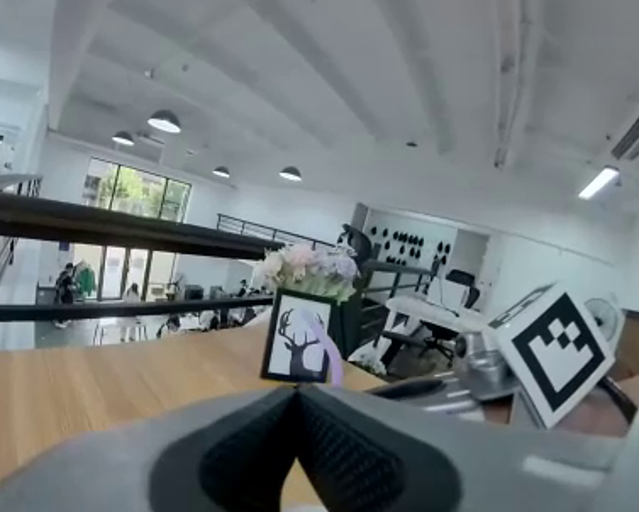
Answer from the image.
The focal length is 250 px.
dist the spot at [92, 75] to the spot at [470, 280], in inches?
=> Approximately 308.4 in
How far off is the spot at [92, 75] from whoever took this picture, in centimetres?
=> Approximately 357.3 cm
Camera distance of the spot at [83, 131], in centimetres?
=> Approximately 459.6 cm
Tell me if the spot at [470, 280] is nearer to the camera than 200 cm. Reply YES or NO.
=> NO
